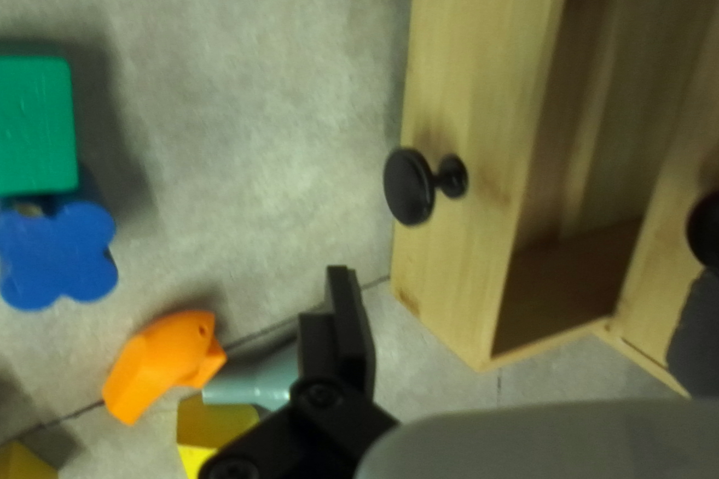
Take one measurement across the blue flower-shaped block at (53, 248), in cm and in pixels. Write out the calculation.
Actual size: about 3.4 cm
Endpoints: (50, 196), (56, 299)
Size in pixels = sqrt((56 - 50)^2 + (299 - 196)^2) = 103 px
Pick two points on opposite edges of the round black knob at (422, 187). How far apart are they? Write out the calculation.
Actual size: about 3.2 cm
Endpoints: (384, 187), (467, 187)
Size in pixels = 467 - 384 = 83 px
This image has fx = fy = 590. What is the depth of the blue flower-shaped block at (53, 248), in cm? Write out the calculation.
Distance = focal length * actual size / size in pixels = 590 * 3.4 / 103 = 19.5 cm
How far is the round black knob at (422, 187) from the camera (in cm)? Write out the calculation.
Distance = focal length * actual size / size in pixels = 590 * 3.2 / 83 = 22.7 cm
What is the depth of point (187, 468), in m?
0.276
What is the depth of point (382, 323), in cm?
32.6
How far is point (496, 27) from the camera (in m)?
0.193
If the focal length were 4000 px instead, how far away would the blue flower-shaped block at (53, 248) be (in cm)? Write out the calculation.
Distance = focal length * actual size / size in pixels = 4000 * 3.4 / 103 = 132.0 cm
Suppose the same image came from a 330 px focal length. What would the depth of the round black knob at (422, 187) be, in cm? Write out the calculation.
Distance = focal length * actual size / size in pixels = 330 * 3.2 / 83 = 12.7 cm
